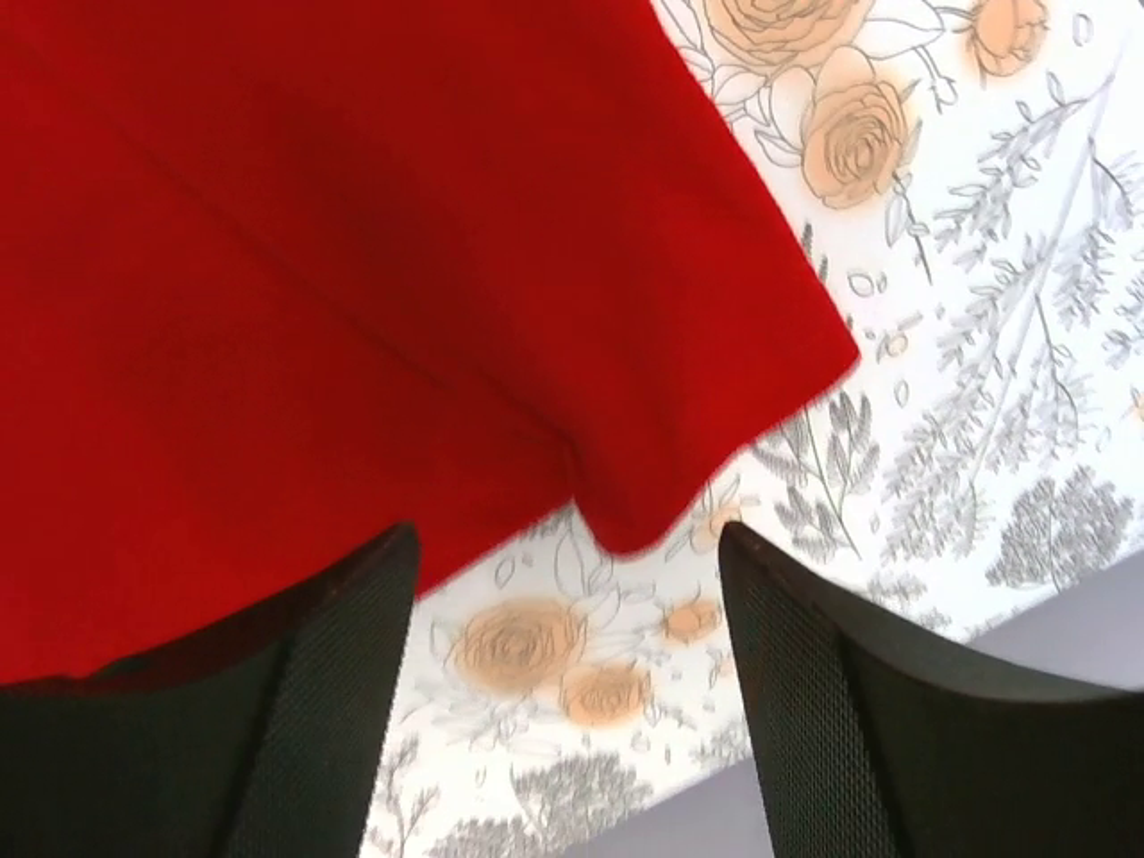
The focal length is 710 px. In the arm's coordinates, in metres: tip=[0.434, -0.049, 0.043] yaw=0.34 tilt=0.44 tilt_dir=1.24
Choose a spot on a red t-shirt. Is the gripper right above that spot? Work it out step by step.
Red t-shirt: at (354, 267)
Where the gripper would land: (533, 453)
Gap right in the picture ≈ -0.035 m
Gap up in the picture ≈ 0.051 m
Picture right, in the arm's axes = (cos(yaw), sin(yaw)) = (cos(0.34), sin(0.34)) = (0.943, 0.333)
Picture up, in the arm's axes = (-sin(yaw), cos(yaw)) = (-0.333, 0.943)
Move = gap right × picture right + gap up × picture up = -0.035 × (0.943, 0.333) + 0.051 × (-0.333, 0.943) = (-0.050, 0.036) m
New position = tip + move = (0.434, -0.049) + (-0.050, 0.036) = (0.384, -0.013) m
Length of the move = √((-0.050)² + 0.036²) = 0.062 m
Lined up (within 0.02 m)? 0.062 ≥ 0.02, so no
